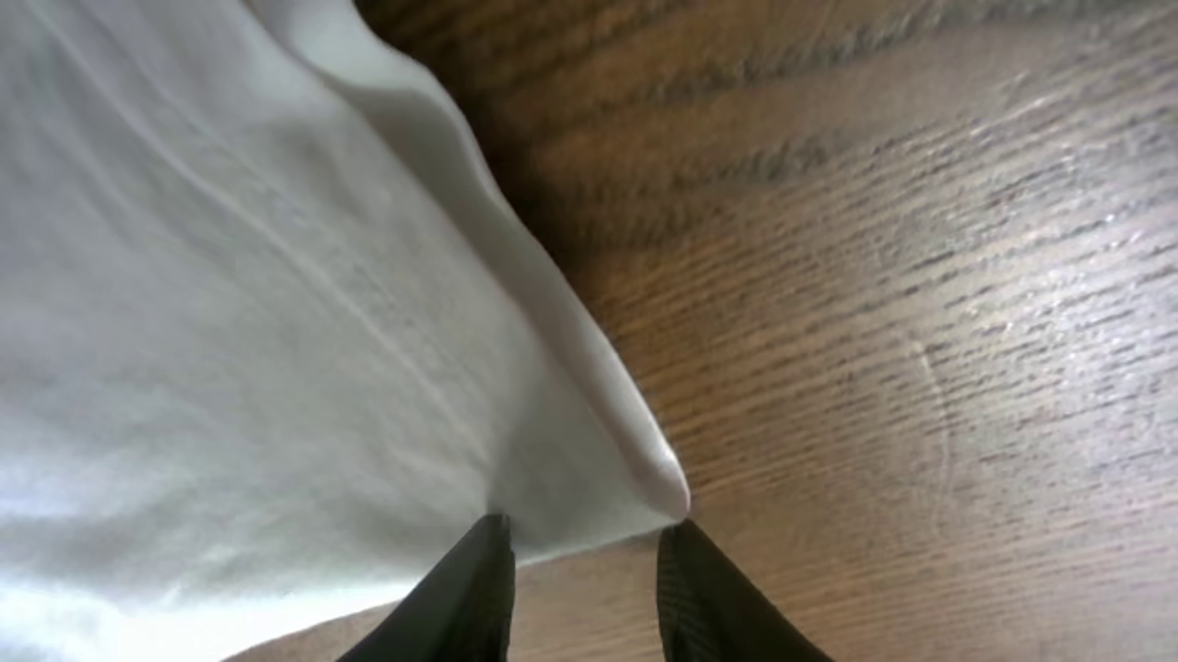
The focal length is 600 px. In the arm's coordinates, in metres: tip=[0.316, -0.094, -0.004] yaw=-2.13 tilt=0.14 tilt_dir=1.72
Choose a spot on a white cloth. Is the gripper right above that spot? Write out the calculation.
White cloth: at (313, 376)
Where the gripper would land: (586, 523)
Error right in the picture ≈ -0.042 m
Error up in the picture ≈ 0.026 m
Picture right, in the arm's axes = (cos(yaw), sin(yaw)) = (cos(-2.13), sin(-2.13)) = (-0.531, -0.848)
Picture up, in the arm's axes = (-sin(yaw), cos(yaw)) = (0.848, -0.531)
Move = error right × picture right + error up × picture up = -0.042 × (-0.531, -0.848) + 0.026 × (0.848, -0.531) = (0.044, 0.022) m
Goal = tip + move = (0.316, -0.094) + (0.044, 0.022) = (0.360, -0.072) m
Distance to move = √(0.044² + 0.022²) = 0.049 m
Lined up (within 0.02 m)? 0.049 ≥ 0.02, so no
